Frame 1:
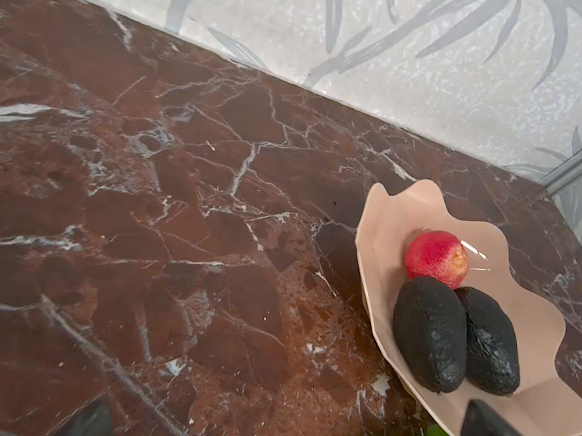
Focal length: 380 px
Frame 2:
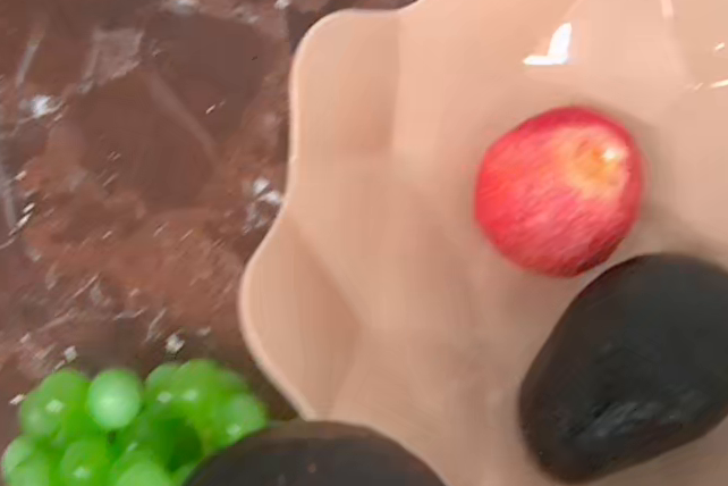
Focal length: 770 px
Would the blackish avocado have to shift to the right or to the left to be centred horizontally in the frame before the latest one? left
